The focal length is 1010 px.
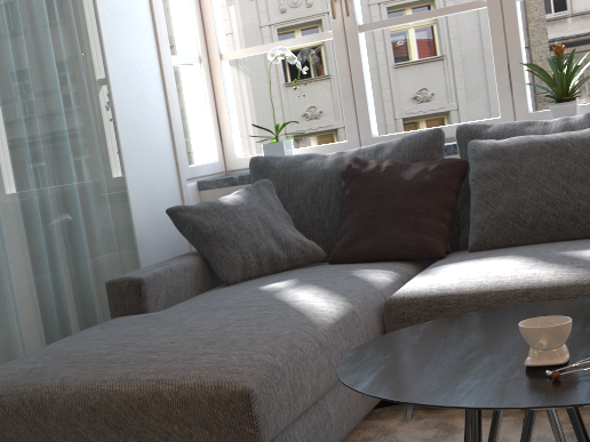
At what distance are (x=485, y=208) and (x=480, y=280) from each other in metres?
0.60

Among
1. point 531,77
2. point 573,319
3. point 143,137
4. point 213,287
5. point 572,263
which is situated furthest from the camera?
point 531,77

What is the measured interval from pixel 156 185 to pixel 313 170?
692 mm

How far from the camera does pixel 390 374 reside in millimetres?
1888

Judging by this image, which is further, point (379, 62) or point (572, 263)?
point (379, 62)

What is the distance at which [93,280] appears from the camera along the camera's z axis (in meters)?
3.75

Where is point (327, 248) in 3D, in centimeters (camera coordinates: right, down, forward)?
(13, 11, 398)

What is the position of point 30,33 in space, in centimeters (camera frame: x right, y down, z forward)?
(-94, -66, 356)

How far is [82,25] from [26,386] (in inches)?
71.4

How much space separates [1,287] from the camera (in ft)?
10.6

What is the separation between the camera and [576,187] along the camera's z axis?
355 centimetres

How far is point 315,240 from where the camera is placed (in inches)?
158

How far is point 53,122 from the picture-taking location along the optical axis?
143 inches

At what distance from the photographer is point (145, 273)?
346 cm

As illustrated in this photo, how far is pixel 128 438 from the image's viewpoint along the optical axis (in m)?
2.36

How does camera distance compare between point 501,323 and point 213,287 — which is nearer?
point 501,323

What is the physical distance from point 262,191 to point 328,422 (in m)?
1.56

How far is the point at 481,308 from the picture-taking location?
9.91 feet

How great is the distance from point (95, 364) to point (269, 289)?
95 cm

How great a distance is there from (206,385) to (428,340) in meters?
0.52

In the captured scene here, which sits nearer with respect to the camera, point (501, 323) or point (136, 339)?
point (501, 323)

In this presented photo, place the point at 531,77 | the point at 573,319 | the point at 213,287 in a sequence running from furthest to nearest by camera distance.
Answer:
the point at 531,77, the point at 213,287, the point at 573,319

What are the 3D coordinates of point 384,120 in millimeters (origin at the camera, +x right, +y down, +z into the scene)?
(5398, -6077, 62663)
